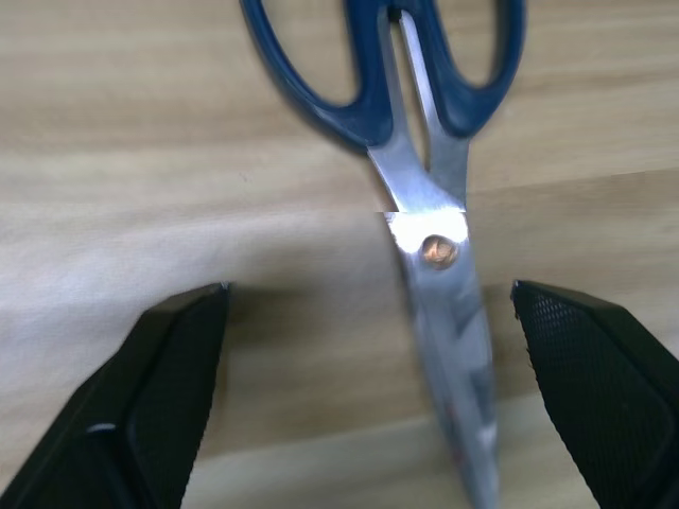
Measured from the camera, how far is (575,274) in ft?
0.387

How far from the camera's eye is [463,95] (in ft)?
0.365

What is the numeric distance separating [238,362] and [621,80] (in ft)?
0.457

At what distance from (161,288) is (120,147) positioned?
36 mm

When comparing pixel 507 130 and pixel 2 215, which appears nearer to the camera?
pixel 2 215

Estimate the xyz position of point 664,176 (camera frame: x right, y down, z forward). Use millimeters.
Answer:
(100, -25, 127)

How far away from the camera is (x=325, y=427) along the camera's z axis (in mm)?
105

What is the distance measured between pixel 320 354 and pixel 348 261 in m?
0.025

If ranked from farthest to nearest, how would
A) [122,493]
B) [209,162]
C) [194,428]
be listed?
[209,162] > [194,428] > [122,493]

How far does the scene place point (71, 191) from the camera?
3.87 inches

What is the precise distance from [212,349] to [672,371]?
0.263 ft

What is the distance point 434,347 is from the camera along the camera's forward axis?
107 millimetres

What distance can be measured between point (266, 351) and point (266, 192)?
4.0 centimetres

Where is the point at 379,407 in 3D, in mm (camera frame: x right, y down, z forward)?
(10, 39, 107)

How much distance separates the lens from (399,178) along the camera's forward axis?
108mm

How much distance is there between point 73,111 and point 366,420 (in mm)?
104

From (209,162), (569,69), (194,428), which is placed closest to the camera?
(194,428)

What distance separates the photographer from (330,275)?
0.351ft

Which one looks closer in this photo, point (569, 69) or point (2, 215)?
point (2, 215)

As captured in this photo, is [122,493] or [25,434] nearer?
[122,493]

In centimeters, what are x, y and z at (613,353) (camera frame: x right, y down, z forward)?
(4.6, 1.6, 6.9)

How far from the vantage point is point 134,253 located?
10.0 centimetres

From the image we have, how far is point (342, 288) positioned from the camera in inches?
4.22
